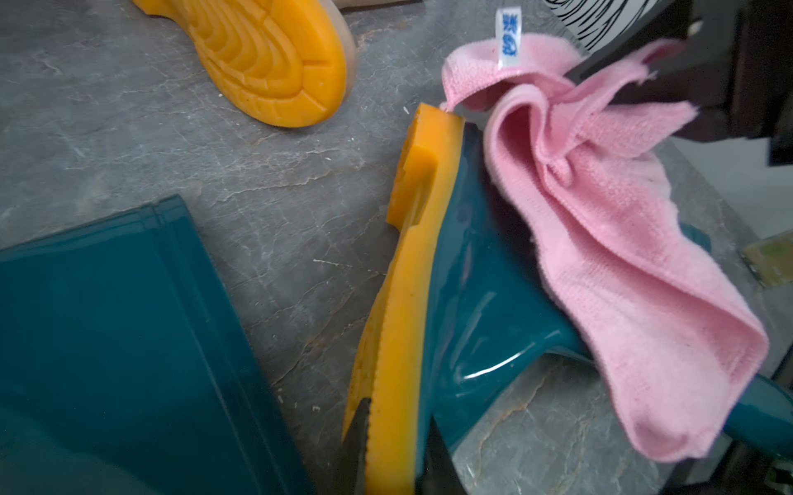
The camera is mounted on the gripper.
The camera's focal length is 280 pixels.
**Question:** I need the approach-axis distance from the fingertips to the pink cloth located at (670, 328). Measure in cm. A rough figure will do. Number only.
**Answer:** 5

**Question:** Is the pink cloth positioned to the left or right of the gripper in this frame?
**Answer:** right

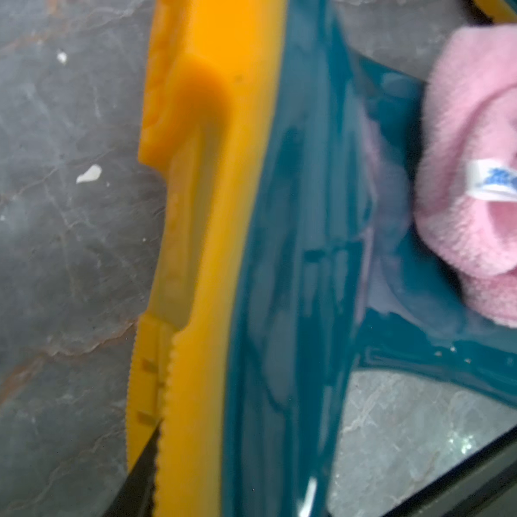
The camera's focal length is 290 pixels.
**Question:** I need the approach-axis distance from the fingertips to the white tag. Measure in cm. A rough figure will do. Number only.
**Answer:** 6

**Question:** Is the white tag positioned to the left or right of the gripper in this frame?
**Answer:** right

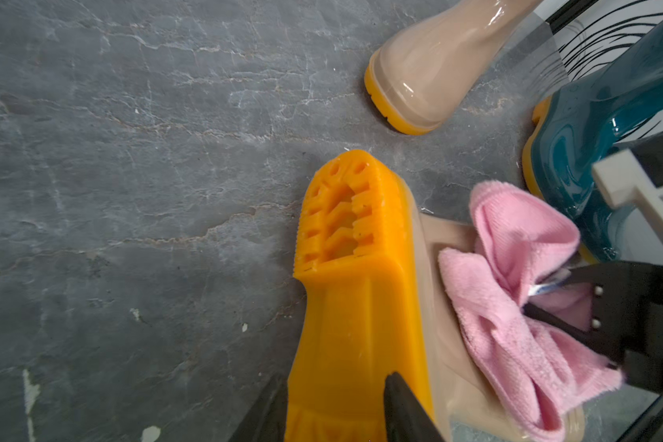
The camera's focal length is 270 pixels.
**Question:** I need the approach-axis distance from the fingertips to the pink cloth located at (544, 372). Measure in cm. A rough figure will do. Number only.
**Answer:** 5

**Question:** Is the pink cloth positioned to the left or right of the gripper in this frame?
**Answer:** right

